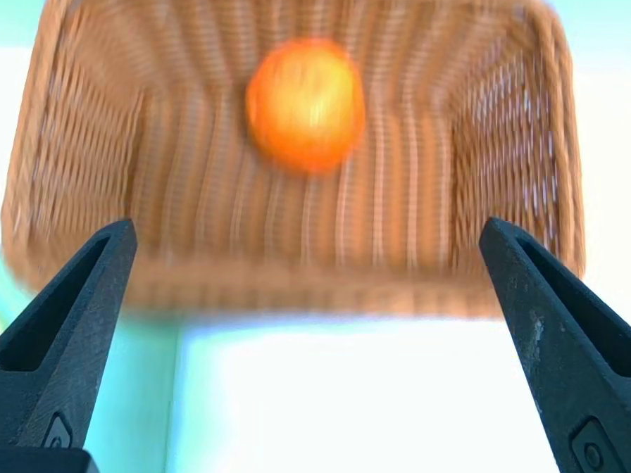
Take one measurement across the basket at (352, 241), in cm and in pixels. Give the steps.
True size ≈ 30.0 cm
Edges: (11, 156), (578, 156)
Apparent size = 578 − 11 = 567 px
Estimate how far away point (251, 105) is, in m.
0.283
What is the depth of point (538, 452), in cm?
28.7
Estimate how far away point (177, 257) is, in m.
0.306
